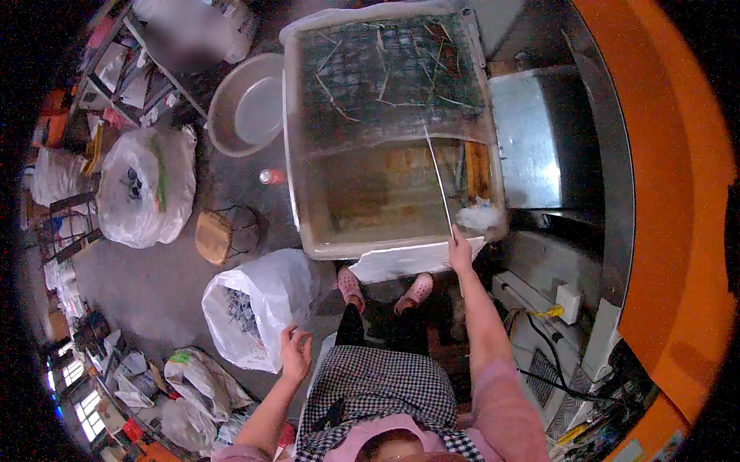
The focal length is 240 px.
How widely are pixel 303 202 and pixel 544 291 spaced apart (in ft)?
3.062

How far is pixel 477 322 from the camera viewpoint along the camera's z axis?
43.4 centimetres

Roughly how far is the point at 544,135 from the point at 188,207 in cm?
179.5

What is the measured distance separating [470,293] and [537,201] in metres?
0.499

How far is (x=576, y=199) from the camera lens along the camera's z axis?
2.007ft

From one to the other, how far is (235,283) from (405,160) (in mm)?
800

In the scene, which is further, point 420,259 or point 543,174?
point 420,259

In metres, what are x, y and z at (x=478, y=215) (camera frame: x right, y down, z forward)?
(0.367, -0.088, 0.843)

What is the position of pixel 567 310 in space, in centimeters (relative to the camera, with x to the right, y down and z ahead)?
(49.2, 19.0, 46.4)

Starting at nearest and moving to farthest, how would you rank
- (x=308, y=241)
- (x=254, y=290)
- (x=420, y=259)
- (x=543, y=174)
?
(x=254, y=290)
(x=543, y=174)
(x=308, y=241)
(x=420, y=259)

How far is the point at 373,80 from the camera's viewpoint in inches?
31.07

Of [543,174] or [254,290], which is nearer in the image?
[254,290]

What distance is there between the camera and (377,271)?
1045 millimetres

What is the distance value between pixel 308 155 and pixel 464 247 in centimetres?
66.9

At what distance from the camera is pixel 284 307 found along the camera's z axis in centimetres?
69.2

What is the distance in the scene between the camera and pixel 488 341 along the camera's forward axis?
38.5cm

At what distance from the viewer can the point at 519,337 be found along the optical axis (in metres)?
0.635

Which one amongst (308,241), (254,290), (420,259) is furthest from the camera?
(420,259)

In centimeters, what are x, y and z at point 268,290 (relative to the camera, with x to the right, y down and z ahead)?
(-37.9, 17.4, 72.3)

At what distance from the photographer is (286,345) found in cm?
44.6

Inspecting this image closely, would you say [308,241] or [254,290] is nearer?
[254,290]

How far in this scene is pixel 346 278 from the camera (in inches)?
44.06

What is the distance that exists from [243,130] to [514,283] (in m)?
1.479
